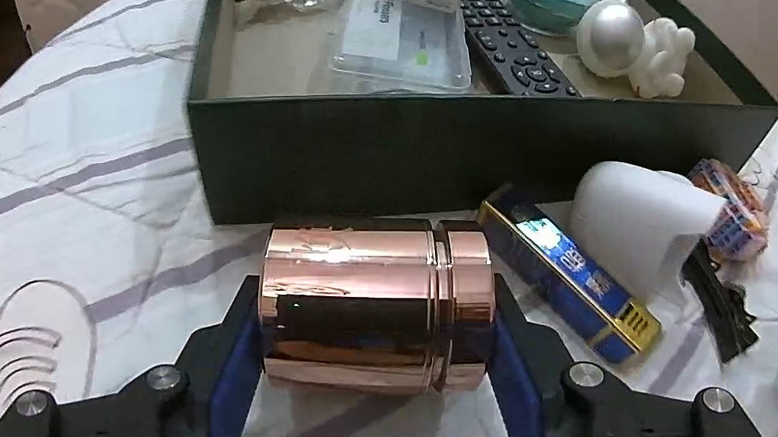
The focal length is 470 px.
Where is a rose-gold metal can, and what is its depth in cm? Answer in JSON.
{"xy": [361, 304], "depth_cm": 9.7}
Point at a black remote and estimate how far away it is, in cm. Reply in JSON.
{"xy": [517, 67], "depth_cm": 22.6}
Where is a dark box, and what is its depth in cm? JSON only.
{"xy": [280, 146], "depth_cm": 13.8}
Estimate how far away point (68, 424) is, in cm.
6.2
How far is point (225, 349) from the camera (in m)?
0.084
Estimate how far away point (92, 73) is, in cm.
20.7
